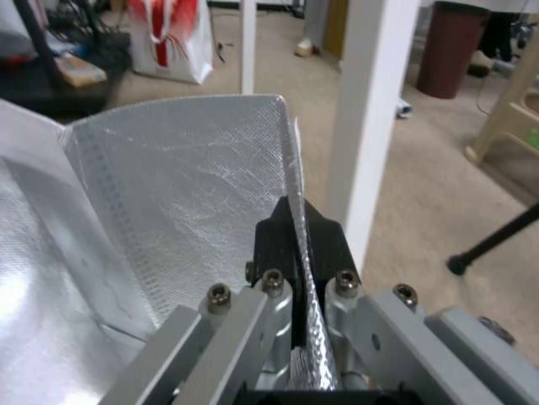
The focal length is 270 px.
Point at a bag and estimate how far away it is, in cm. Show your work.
Pixel: (171, 34)
Opposite edges: (131, 41), (211, 41)
Size in the image = 211 - 131 = 80 px
Real size ≈ 31.7 cm
Depth = focal length × real size / size in the image = 270 × 31.7 / 80 = 107.0 cm
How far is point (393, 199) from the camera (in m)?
0.677
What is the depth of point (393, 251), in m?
0.554
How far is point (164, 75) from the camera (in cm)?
111.2
